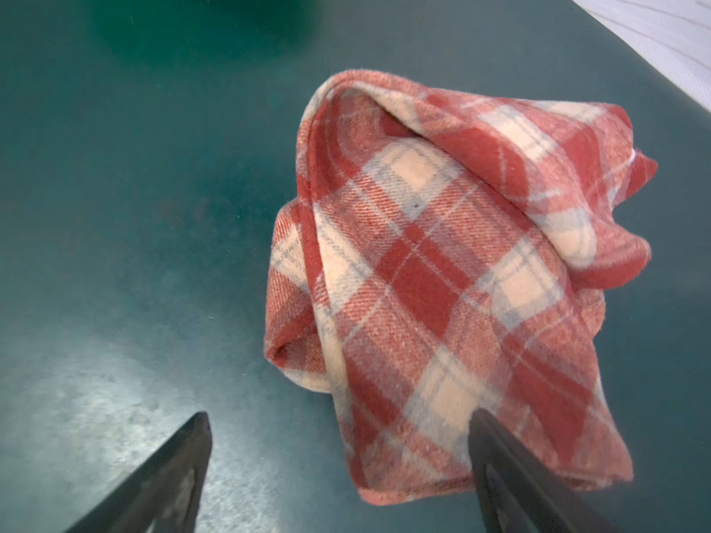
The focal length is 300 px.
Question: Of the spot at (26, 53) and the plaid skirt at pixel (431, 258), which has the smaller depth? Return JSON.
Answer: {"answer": "plaid skirt at pixel (431, 258)"}

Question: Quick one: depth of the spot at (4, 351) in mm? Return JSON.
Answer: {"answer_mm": 169}

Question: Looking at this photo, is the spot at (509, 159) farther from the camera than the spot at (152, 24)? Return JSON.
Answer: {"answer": false}

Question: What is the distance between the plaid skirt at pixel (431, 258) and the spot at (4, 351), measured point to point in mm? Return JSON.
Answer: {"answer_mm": 258}

